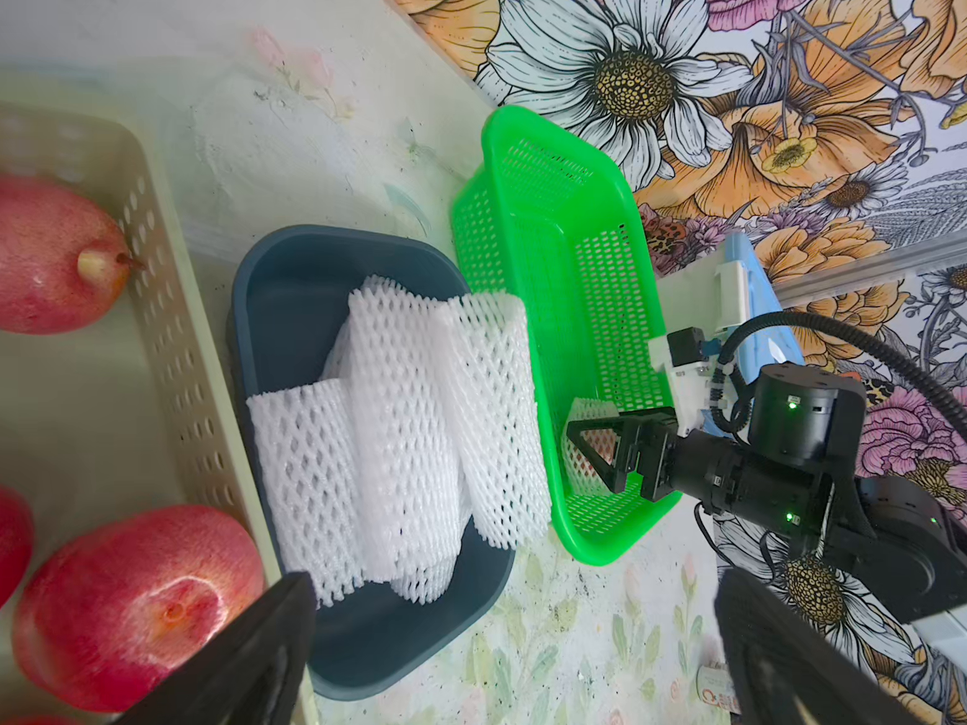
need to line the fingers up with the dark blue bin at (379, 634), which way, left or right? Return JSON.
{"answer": "left"}

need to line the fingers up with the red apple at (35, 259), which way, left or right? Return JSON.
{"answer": "left"}

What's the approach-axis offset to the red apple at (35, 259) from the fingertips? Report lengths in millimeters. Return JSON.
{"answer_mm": 103}

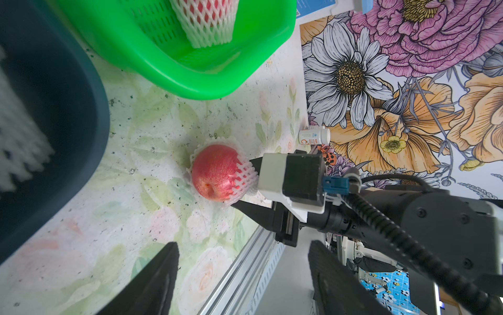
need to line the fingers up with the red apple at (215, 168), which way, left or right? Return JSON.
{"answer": "left"}

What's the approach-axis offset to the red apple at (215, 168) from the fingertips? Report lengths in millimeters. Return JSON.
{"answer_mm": 89}

